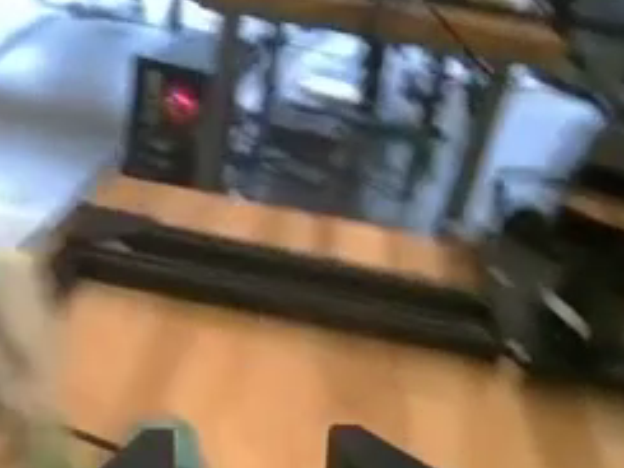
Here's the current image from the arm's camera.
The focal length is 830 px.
* **depth to the surface at <510, 433>:** 52.6 centimeters.
* **camera-nearest of the surface at <398, 423> and the surface at <467, 326>:** The surface at <398, 423>.
* **camera-to-surface at <301, 245> distance:** 70.1 centimeters.
* **the surface at <436, 169> depth value:** 302.8 centimeters.
